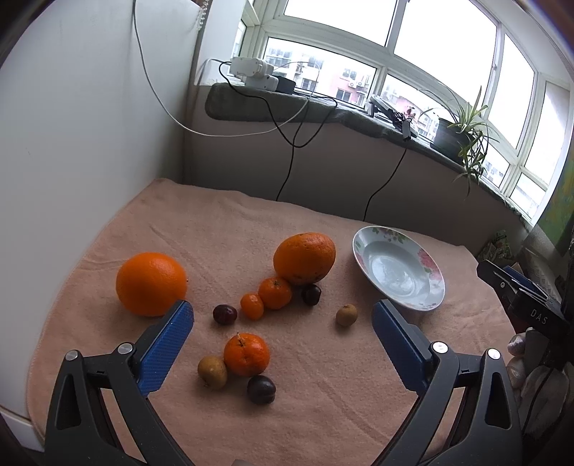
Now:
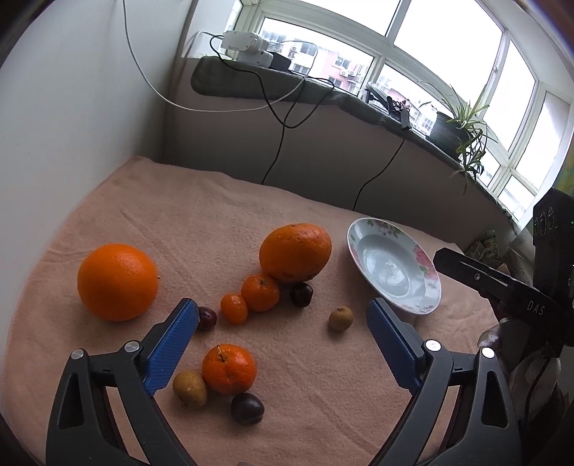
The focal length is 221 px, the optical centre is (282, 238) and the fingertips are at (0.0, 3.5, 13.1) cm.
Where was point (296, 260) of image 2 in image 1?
[303, 264]
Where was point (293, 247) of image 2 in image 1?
[300, 252]
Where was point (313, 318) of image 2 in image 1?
[321, 315]
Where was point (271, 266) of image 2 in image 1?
[283, 270]
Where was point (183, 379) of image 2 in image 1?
[207, 361]
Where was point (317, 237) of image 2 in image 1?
[321, 243]
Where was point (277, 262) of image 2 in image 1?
[288, 266]
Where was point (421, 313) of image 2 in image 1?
[424, 309]
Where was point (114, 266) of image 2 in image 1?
[150, 269]
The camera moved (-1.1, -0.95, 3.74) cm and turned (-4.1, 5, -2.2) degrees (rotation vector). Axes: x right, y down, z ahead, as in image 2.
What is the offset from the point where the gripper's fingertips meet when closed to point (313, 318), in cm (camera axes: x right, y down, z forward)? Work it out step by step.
Same point in image 1: (321, 315)
Lens distortion: small
Without the rotation = (321, 315) rotated by (4.1, -5, 2.2) degrees = (298, 298)
Disparity in y = 298 − 318 = -20 px
Pixels from centre = 298 − 238 = 60 px
Depth = (focal length × move down − pixels from centre × move ahead) ÷ disparity = (221 × (-0.95) − 60 × 3.74) ÷ (-20) = (-209.95 − 224.4) ÷ (-20) = -434.35 ÷ (-20) = 21.7 cm
Right of the camera ≈ 3.1 cm
Down from the camera ≈ 8.3 cm
From the fingertips = (right, down, depth) − fingertips = (3.1, 8.3, 21.7) − (0.0, 3.5, 13.1) = (3.1, 4.8, 8.6) cm
Is that point where the fingertips would close? no
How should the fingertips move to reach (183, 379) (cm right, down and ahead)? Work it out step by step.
Same point in image 1: (207, 361)
Lens distortion: too large to triangulate
Depth by eye ≈ 12.1 cm
Right of the camera ≈ -7.0 cm
Down from the camera ≈ 9.9 cm
From the fingertips = (right, down, depth) − fingertips = (-7.0, 9.9, 12.1) − (0.0, 3.5, 13.1) = (-7.0, 6.4, -1.0) cm
Is that point where the fingertips would close? no
